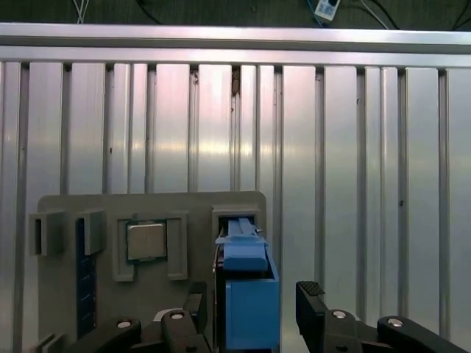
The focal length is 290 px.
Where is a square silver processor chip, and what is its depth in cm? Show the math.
Pixel: (146, 238)
Endpoints: (127, 242), (165, 242)
Size in the image = 165 - 127 = 38 px
Actual size ≈ 3.2 cm
Distance from the camera = focal length * actual size / size in the image = 290 * 3.2 / 38 = 24.4 cm
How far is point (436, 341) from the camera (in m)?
0.09
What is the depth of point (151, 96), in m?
0.28
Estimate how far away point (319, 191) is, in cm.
27.8
